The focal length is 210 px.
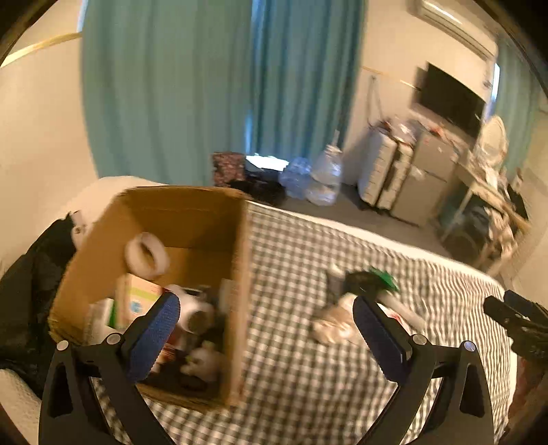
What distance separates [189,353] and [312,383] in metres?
0.17

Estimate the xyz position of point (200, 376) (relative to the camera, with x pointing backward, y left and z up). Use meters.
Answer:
(-0.210, 0.083, -0.180)

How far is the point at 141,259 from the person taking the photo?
0.994ft

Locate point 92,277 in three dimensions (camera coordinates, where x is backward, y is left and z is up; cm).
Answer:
(-22.0, 24.7, -6.3)

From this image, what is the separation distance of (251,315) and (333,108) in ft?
6.04

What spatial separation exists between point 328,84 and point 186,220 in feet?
5.84

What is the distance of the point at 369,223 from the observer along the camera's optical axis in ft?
4.89

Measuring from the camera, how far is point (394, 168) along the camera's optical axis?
1.29m

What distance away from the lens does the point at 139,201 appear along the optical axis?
29.7cm

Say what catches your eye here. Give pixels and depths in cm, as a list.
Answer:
- cardboard box (239, 290): 19.6 cm
- tape roll (147, 255): 32.0 cm

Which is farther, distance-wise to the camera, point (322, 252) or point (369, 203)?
point (369, 203)

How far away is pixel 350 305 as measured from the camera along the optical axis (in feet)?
0.95

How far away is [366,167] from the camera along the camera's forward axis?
1549mm

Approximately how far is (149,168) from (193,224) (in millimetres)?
716

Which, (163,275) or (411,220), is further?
(411,220)

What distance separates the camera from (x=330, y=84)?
1402 mm

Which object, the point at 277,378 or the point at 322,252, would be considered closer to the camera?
the point at 277,378

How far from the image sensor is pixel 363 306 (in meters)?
0.09
